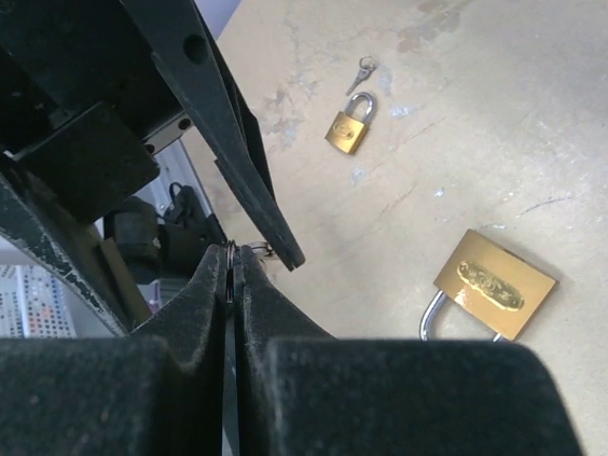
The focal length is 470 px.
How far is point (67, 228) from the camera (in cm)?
16.7
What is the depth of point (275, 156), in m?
0.536
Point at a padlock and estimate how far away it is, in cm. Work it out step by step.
Position in the image: (346, 133)
Endpoints: (338, 148), (368, 93)
Size in pixels = sqrt((368 - 338)^2 + (148 - 93)^2) = 63 px
Real size ≈ 6.0 cm
Depth = focal length * real size / size in pixels = 470 * 6.0 / 63 = 44.8 cm
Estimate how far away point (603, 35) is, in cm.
31.0
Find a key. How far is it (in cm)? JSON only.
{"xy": [369, 63], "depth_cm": 45.4}
